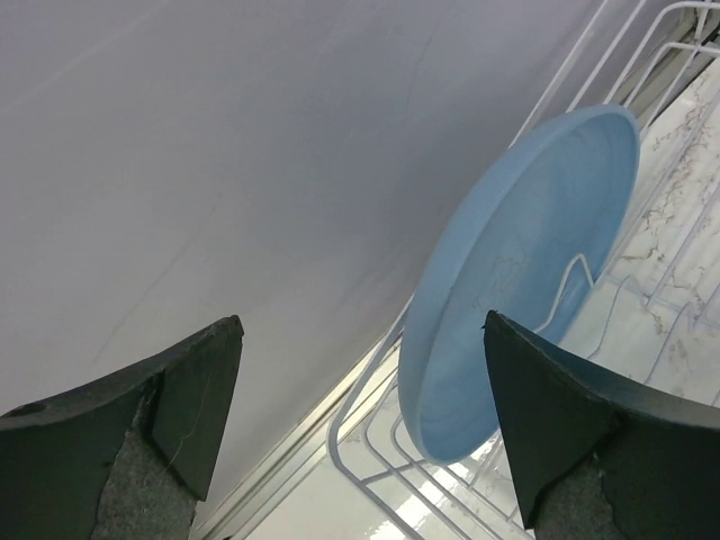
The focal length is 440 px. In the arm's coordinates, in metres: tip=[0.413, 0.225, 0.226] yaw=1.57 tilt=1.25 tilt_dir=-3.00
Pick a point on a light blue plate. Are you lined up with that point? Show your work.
Light blue plate: pixel (548, 205)
Spot straight below the gripper: (394, 342)
Gap right in the picture ≈ 0.067 m
Gap up in the picture ≈ 0.076 m
Picture right, in the arm's axes = (cos(yaw), sin(yaw)) = (cos(1.57), sin(1.57)) = (0.001, 1.000)
Picture up, in the arm's axes = (-sin(yaw), cos(yaw)) = (-1.000, 0.001)
Move = gap right × picture right + gap up × picture up = 0.067 × (0.001, 1.000) + 0.076 × (-1.000, 0.001) = (-0.076, 0.067) m
Target = tip + move = (0.413, 0.225) + (-0.076, 0.067) = (0.337, 0.292) m
Length of the move = √((-0.076)² + 0.067²) = 0.101 m
Lined up (within 0.02 m)? 0.101 ≥ 0.02, so no
